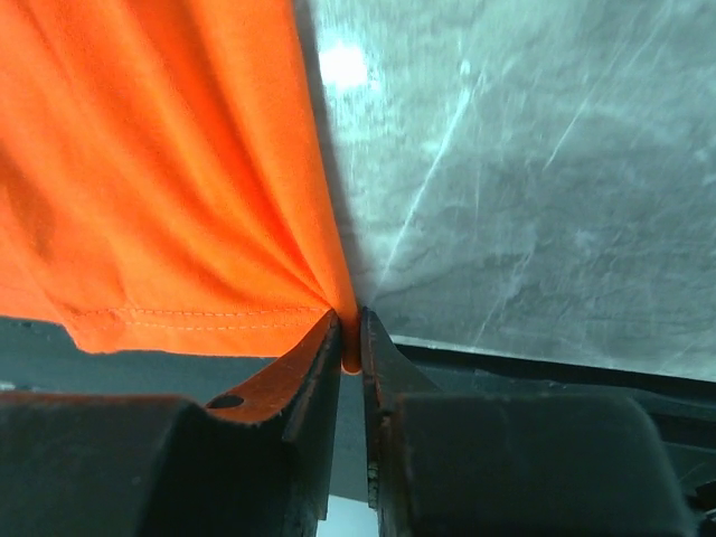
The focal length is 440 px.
> Estimate the distance from the camera to point (161, 236). (in inches)
5.5 inches
> How far back from the lens is point (163, 190)? (in inches)
5.1 inches
> what is distance between point (161, 236) and point (163, 190)
(in inches)
0.7 inches
> Give me the depth of point (111, 344). (in inches)
6.6 inches
> Depth estimate for point (321, 172), please. (in inches)
4.7 inches
> Which is further off, point (109, 508) or point (384, 396)?
point (384, 396)
